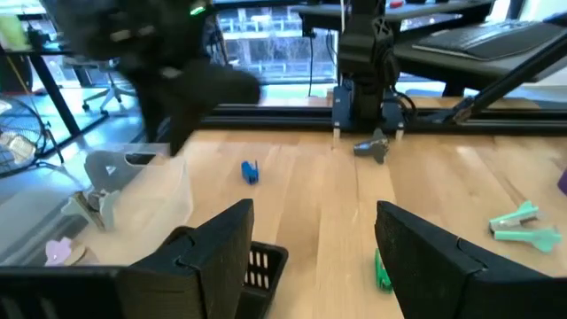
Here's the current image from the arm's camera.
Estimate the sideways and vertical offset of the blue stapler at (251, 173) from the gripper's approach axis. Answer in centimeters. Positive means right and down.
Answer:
[-6.2, 10.0]
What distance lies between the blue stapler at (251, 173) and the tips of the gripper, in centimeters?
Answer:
30.9
